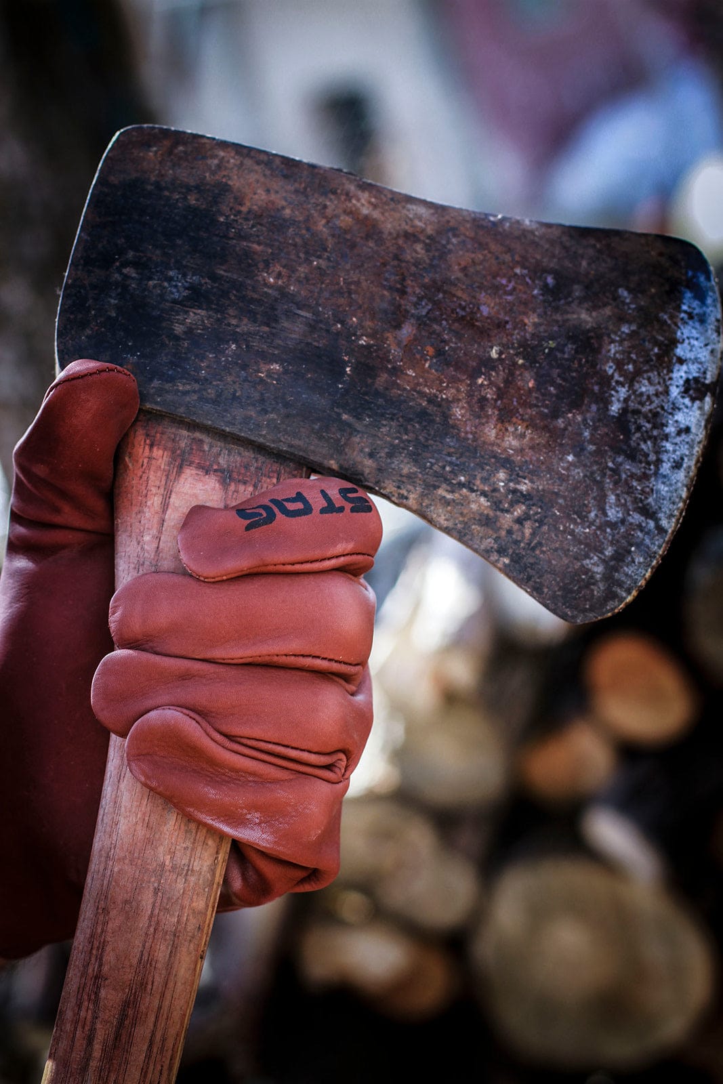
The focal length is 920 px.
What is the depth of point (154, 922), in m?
0.254
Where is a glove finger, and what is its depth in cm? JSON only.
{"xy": [242, 709], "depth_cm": 24.8}
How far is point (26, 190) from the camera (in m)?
0.526
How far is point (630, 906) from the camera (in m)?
0.623
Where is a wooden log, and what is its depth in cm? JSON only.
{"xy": [590, 966], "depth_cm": 61.1}
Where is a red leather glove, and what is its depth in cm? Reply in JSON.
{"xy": [251, 677], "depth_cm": 25.2}
